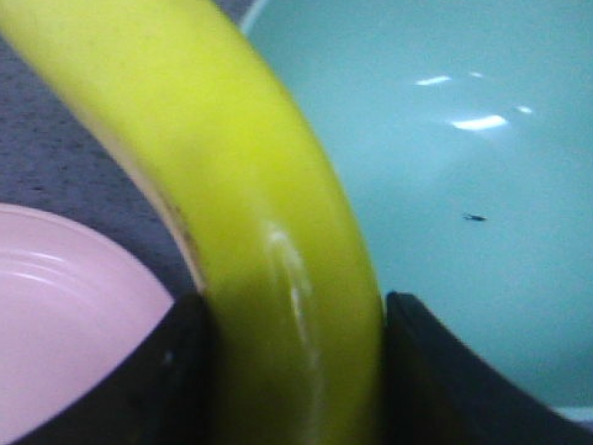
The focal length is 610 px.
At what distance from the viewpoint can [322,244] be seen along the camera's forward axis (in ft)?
0.32

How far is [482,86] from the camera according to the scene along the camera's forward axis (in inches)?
11.80

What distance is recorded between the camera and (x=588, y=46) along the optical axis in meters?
0.27

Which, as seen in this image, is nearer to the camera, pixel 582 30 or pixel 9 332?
pixel 9 332

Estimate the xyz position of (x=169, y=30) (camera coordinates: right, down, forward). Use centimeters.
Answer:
(-2.1, -3.2, 9.9)

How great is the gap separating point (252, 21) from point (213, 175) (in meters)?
0.13

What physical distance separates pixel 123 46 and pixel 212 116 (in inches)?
0.75

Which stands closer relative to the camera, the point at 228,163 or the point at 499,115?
the point at 228,163

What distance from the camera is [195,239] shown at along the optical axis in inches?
3.90

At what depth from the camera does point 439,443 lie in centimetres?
8.2

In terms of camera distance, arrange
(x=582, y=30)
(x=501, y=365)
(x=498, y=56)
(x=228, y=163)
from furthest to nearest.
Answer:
(x=498, y=56) → (x=582, y=30) → (x=501, y=365) → (x=228, y=163)

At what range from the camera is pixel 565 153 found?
284 mm

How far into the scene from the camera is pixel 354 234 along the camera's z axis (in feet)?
0.34

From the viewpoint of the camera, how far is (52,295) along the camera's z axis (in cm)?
24.3

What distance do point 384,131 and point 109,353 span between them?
0.527ft

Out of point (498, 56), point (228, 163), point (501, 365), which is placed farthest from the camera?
point (498, 56)

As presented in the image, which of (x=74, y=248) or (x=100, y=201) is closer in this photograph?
(x=74, y=248)

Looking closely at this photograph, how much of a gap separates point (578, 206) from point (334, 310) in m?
0.22

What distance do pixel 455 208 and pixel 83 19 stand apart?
8.61 inches

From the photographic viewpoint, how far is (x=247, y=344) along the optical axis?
0.10 m

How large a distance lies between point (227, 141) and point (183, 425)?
0.04 meters

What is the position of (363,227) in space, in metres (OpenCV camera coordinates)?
(0.030, 0.002, 0.272)

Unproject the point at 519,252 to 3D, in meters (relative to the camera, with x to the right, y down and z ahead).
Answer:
(0.100, 0.013, 0.276)
